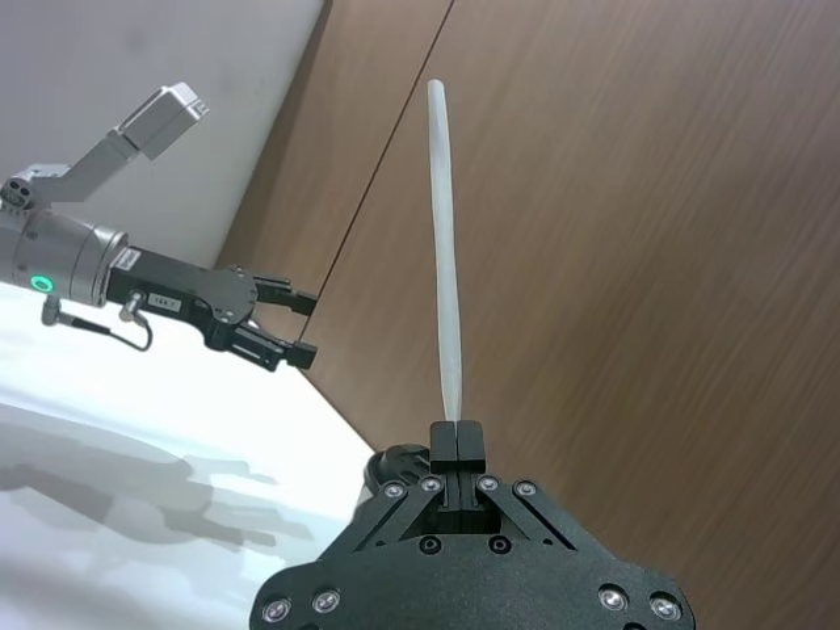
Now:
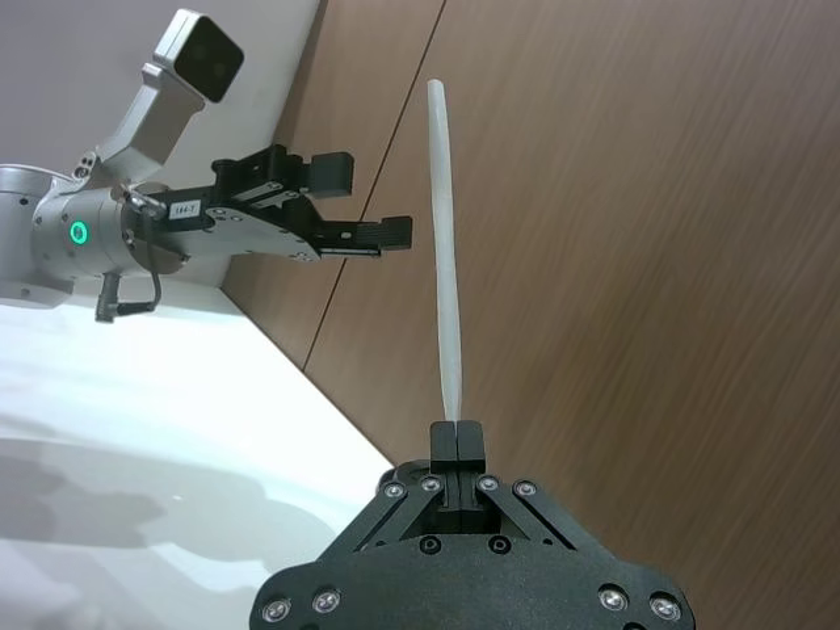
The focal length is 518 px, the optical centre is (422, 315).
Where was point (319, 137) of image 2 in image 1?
[320, 129]
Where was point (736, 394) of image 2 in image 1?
[718, 393]
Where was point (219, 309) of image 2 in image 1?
hidden
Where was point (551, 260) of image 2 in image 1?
[545, 259]
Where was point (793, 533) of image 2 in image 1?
[765, 527]
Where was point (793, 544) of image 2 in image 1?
[764, 537]
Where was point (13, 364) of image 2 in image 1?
[3, 335]
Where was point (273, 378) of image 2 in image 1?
hidden
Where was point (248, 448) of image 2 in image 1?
[237, 430]
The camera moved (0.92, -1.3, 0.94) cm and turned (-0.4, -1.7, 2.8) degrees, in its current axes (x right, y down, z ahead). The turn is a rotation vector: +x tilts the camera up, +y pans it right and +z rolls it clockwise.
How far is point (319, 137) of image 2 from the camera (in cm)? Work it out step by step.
Same point in image 1: (320, 129)
Lens distortion: small
With the camera's turn undone = (320, 129) rotated by (0.4, 1.7, -2.8) degrees = (327, 131)
Parallax in x = 327 − 319 = 8 px, too small to triangulate
Depth by eye ≈ 85.9 cm
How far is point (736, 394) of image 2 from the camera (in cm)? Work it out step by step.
Same point in image 1: (718, 393)
Lens distortion: small
With the camera's turn undone = (718, 393) rotated by (0.4, 1.7, -2.8) degrees = (742, 375)
Parallax in y = 375 − 394 = -19 px
Pixels from centre = 375 − 315 = 60 px
Depth = (focal length × move down − pixels from centre × move ahead) / parallax = (518 × (-1.3) − 60 × 0.94) / (-19) = (-673.4 − 56.4) / (-19) = -729.8 / (-19) = 38.4 cm
